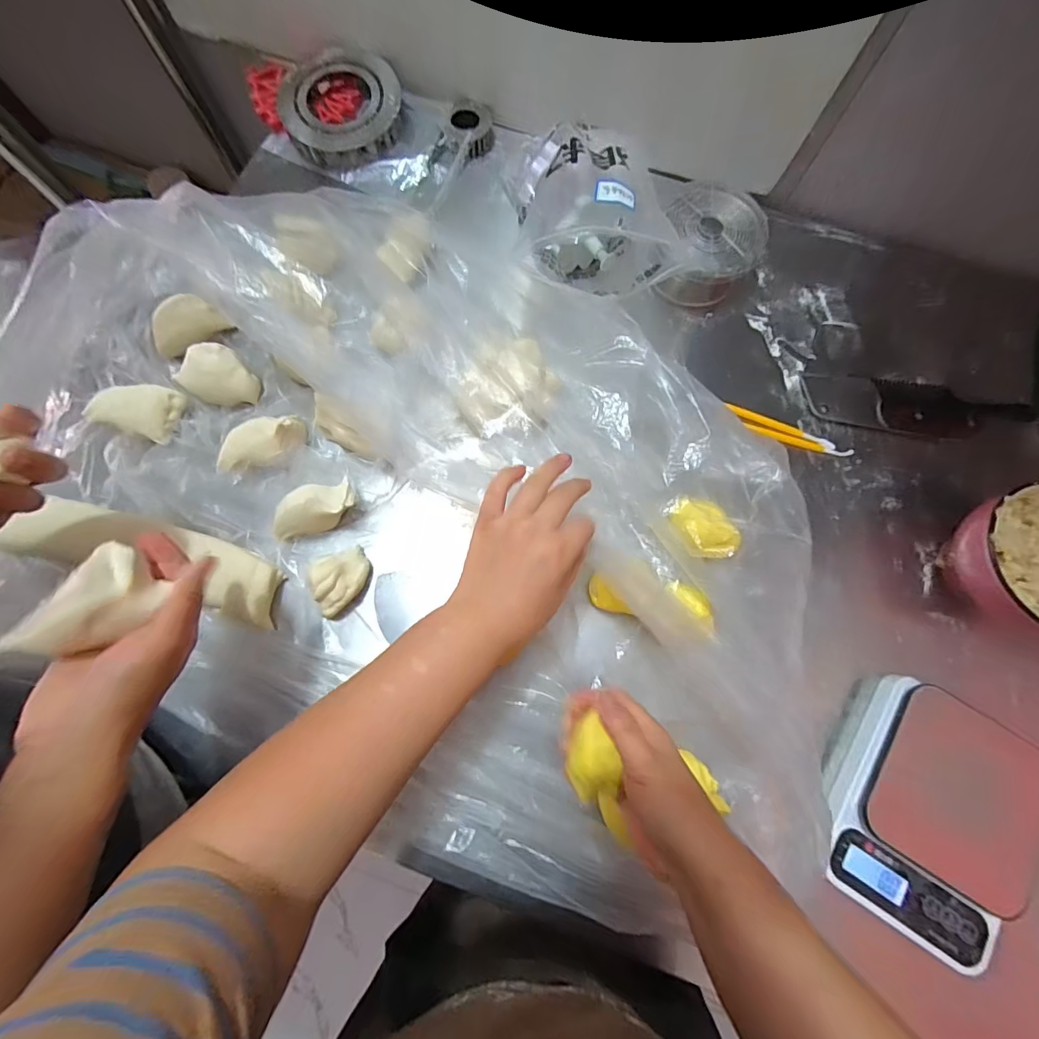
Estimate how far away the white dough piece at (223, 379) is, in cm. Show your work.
Opposite edges: (183, 357), (261, 395)
True size ~ 9.0 cm
Size in the image = sqrt((261 - 183)**2 + (395 - 357)**2) = 87 px
Focal length ~ 460 px
Depth = focal length * true size / size in the image = 460 * 9.0 / 87 = 47.6 cm
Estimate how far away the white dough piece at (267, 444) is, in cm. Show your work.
Opposite edges: (219, 451), (307, 432)
True size ~ 8.9 cm
Size in the image = sqrt((307 - 219)**2 + (451 - 432)**2) = 90 px
Depth = focal length * true size / size in the image = 460 * 8.9 / 90 = 45.5 cm
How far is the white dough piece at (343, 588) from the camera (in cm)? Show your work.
Opposite edges: (312, 596), (371, 564)
True size ~ 6.4 cm
Size in the image = sqrt((371 - 312)**2 + (596 - 564)**2) = 67 px
Depth = focal length * true size / size in the image = 460 * 6.4 / 67 = 43.9 cm
